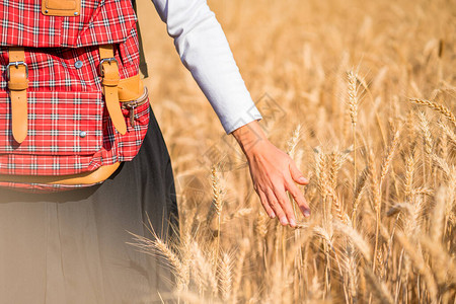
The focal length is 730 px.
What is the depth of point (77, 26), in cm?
149.2
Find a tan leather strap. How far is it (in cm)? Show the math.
Position in the image: (18, 92)
Edge pixels: (16, 48), (19, 143)
Size in the image = sqrt((19 - 16)^2 + (143 - 48)^2) = 95 px
Actual size ≈ 19.2 cm
Depth = focal length * actual size / size in the image = 730 * 19.2 / 95 = 147.5 cm
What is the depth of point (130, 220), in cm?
169.6
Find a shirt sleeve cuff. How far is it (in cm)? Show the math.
Position in the image: (240, 120)
Edge pixels: (223, 127), (258, 112)
Size in the image = sqrt((258 - 223)^2 + (127 - 112)^2) = 38 px
Actual size ≈ 8.2 cm
Depth = focal length * actual size / size in the image = 730 * 8.2 / 38 = 157.5 cm
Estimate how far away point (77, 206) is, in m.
1.65
